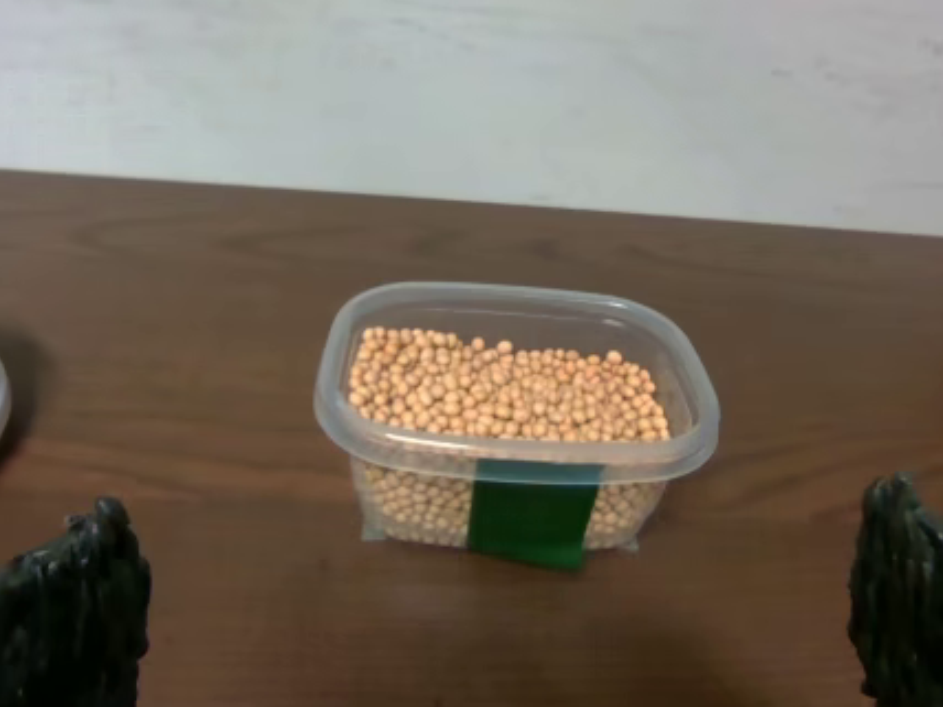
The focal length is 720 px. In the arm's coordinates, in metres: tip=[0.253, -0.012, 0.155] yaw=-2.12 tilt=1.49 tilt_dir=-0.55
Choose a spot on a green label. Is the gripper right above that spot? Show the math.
Green label: at (529, 520)
Spot straight below the gripper: below the picture
Error right in the picture ≈ 0.027 m
Error up in the picture ≈ 0.138 m
Picture right, in the arm's axes = (cos(yaw), sin(yaw)) = (cos(-2.12), sin(-2.12)) = (-0.522, -0.853)
Picture up, in the arm's axes = (-sin(yaw), cos(yaw)) = (0.853, -0.522)
Move = error right * picture right + error up * picture up = 0.027 * (-0.522, -0.853) + 0.138 * (0.853, -0.522) = (0.104, -0.095) m
Goal = tip + move = (0.253, -0.012) + (0.104, -0.095) = (0.357, -0.107) m
Distance to move = sqrt(0.104^2 + (-0.095)^2) = 0.141 m
Lined up (within 0.02 m)? 0.141 >= 0.02, so no
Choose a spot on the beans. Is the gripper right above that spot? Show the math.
Beans: at (507, 384)
Spot straight below the gripper: below the picture
Error right in the picture ≈ 0.017 m
Error up in the picture ≈ 0.198 m
Picture right, in the arm's axes = (cos(yaw), sin(yaw)) = (cos(-2.12), sin(-2.12)) = (-0.522, -0.853)
Picture up, in the arm's axes = (-sin(yaw), cos(yaw)) = (0.853, -0.522)
Move = error right * picture right + error up * picture up = 0.017 * (-0.522, -0.853) + 0.198 * (0.853, -0.522) = (0.160, -0.118) m
Goal = tip + move = (0.253, -0.012) + (0.160, -0.118) = (0.413, -0.130) m
Distance to move = sqrt(0.160^2 + (-0.118)^2) = 0.199 m
Lined up (within 0.02 m)? 0.199 >= 0.02, so no
